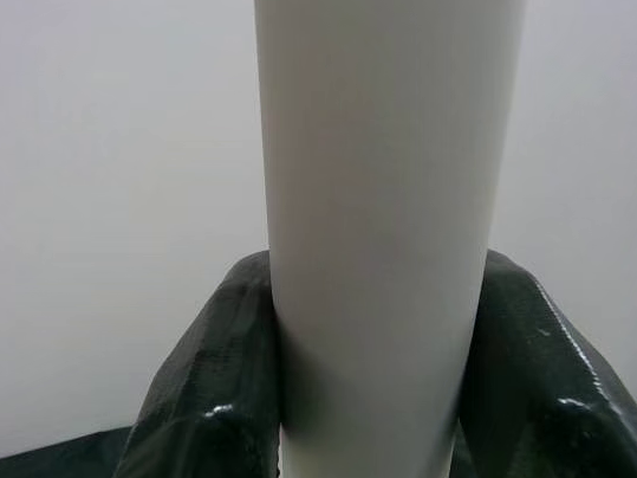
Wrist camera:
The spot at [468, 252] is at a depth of 63 mm.
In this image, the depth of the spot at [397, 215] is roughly 59 mm.
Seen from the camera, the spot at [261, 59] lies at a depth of 63 mm.
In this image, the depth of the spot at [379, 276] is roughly 61 mm.
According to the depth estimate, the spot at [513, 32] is 58 mm from the camera.
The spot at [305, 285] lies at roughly 65 mm from the camera.
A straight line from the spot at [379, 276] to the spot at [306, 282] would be 10 mm long.
